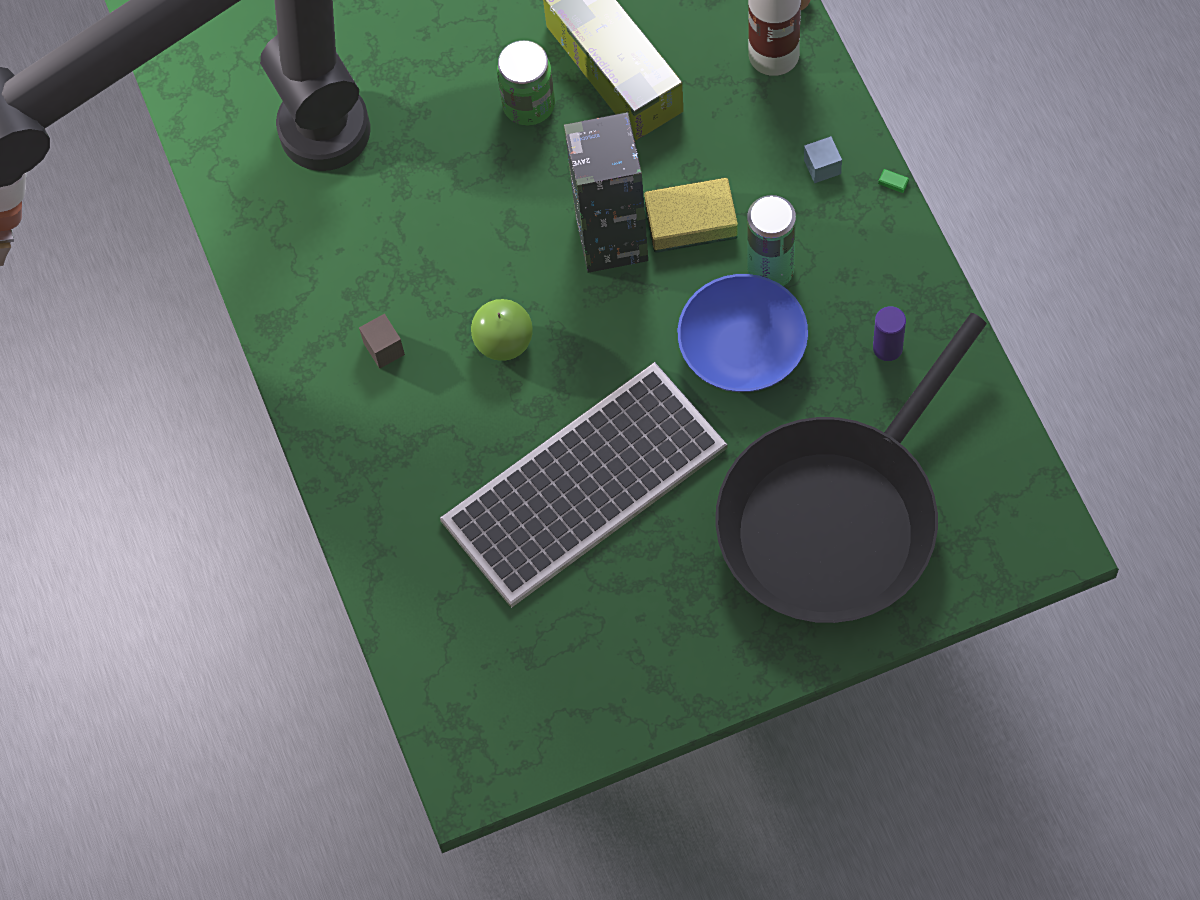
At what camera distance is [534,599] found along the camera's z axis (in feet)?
9.92

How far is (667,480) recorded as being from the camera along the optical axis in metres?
3.06

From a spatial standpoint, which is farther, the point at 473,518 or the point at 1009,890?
the point at 1009,890

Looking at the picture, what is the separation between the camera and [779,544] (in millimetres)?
3030

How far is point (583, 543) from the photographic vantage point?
303.2cm

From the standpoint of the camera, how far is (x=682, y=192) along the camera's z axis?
3.17 m

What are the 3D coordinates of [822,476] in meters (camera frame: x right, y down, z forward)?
(0.245, 0.029, 3.060)

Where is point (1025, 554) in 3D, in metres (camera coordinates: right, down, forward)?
(0.462, 0.114, 3.016)

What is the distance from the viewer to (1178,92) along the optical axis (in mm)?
3922

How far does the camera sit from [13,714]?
3.64 meters

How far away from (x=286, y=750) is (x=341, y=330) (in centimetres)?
69.2

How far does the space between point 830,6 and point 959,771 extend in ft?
3.79

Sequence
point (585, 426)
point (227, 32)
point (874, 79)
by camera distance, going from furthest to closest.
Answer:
point (874, 79)
point (227, 32)
point (585, 426)

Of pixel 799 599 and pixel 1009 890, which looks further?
pixel 1009 890

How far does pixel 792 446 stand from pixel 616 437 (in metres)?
0.20

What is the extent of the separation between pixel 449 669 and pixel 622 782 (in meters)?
0.63

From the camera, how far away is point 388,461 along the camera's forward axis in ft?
10.16
